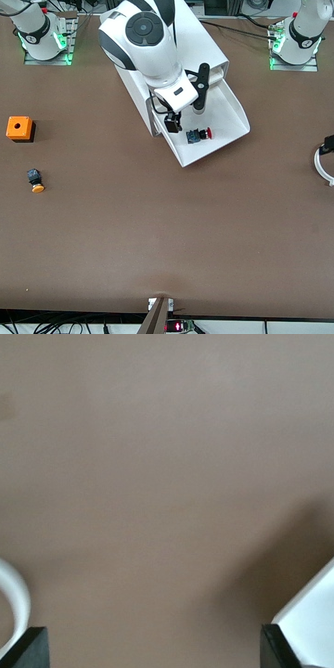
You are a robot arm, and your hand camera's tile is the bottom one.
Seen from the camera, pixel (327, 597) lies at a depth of 16 inches.
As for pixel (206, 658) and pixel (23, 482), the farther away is pixel (206, 658).
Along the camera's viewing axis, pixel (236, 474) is 21 inches out.
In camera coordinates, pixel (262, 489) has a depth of 21 inches.
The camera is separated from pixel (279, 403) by 20 inches.
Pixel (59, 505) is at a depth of 19 inches.
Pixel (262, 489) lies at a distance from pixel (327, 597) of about 7 inches.
